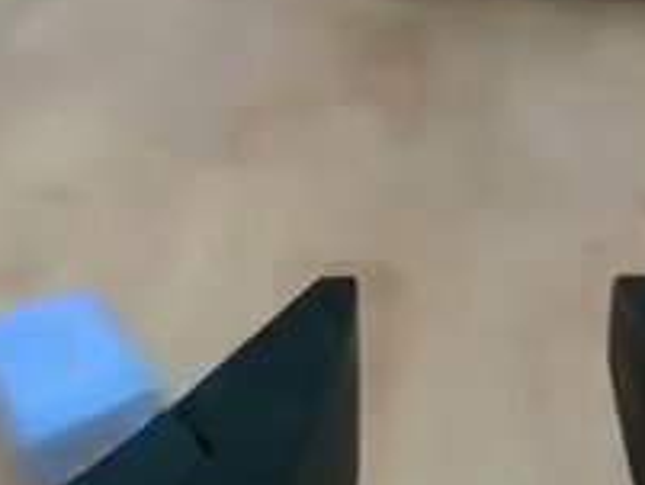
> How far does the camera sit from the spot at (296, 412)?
76 millimetres
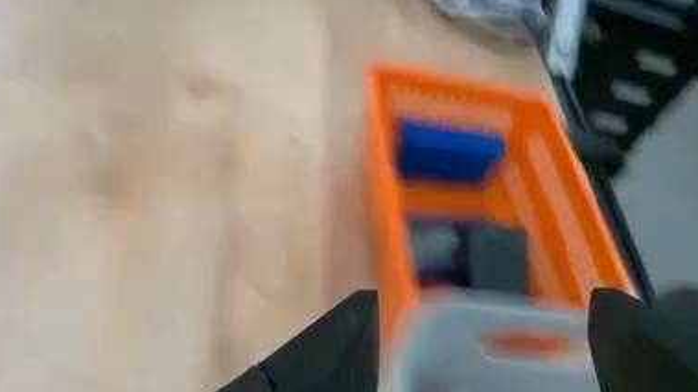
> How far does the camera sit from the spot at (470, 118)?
337 millimetres
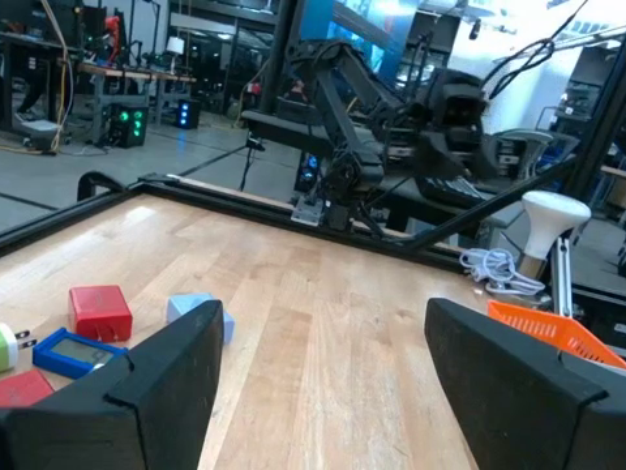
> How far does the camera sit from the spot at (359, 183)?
718 millimetres
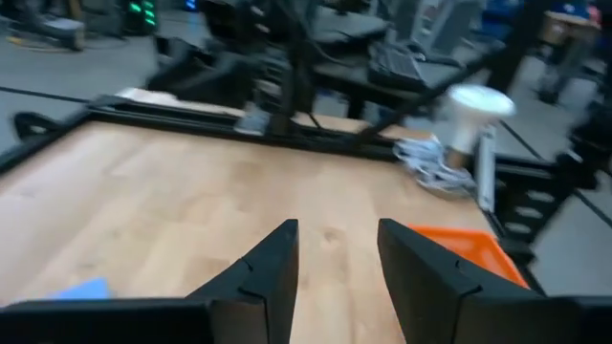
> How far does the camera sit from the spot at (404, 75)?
752 millimetres
